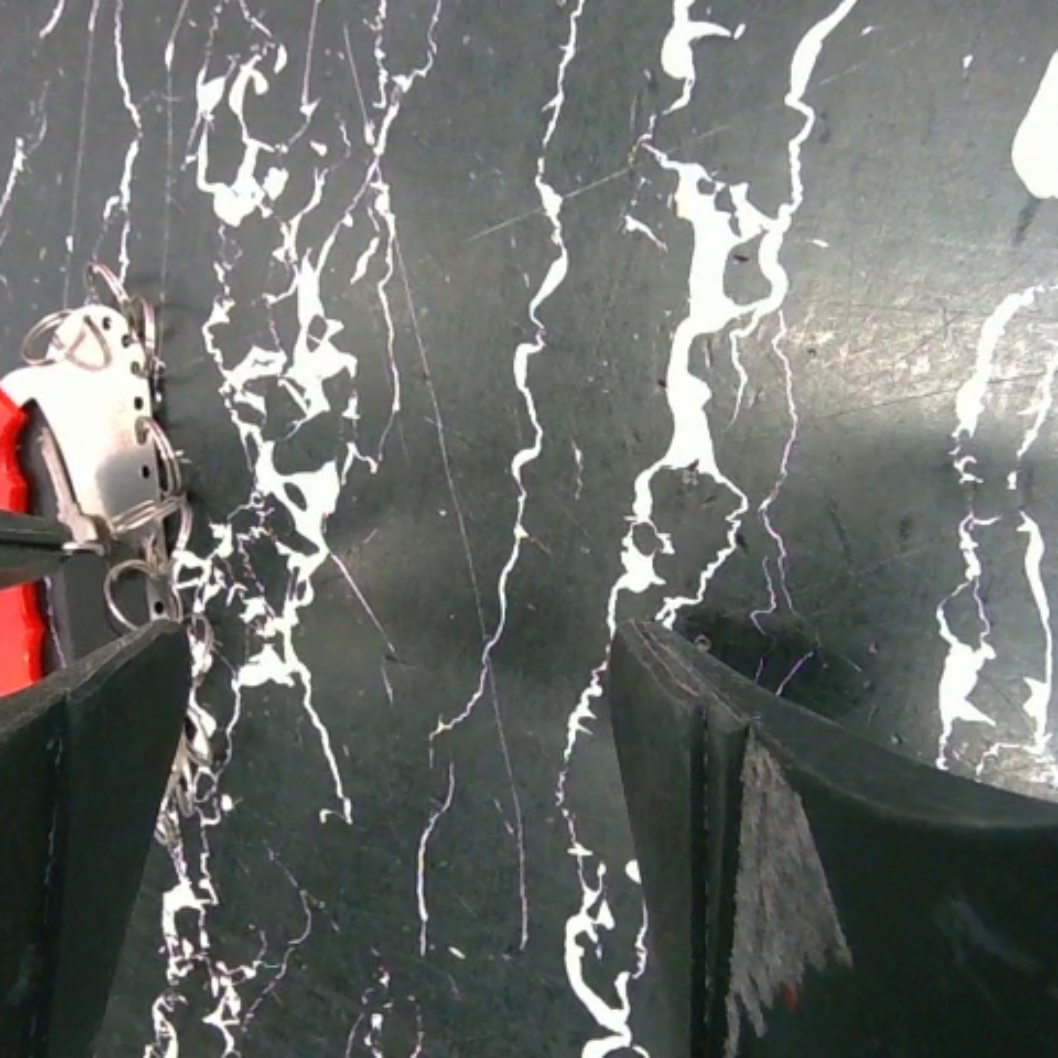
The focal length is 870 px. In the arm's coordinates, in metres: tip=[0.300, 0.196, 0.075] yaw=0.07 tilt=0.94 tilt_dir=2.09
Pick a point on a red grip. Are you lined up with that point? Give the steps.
Red grip: pixel (9, 616)
Spot straight below the gripper: (534, 594)
Gap right in the picture ≈ -0.180 m
Gap up in the picture ≈ -0.019 m
Picture right, in the arm's axes = (cos(yaw), sin(yaw)) = (cos(0.07), sin(0.07)) = (0.998, 0.070)
Picture up, in the arm's axes = (-sin(yaw), cos(yaw)) = (-0.070, 0.998)
Move = gap right × picture right + gap up × picture up = -0.180 × (0.998, 0.070) + (-0.019) × (-0.070, 0.998) = (-0.178, -0.032) m
Goal = tip + move = (0.300, 0.196) + (-0.178, -0.032) = (0.122, 0.164) m
Distance to move = √((-0.178)² + (-0.032)²) = 0.181 m
Lined up (within 0.02 m)? 0.181 ≥ 0.02, so no
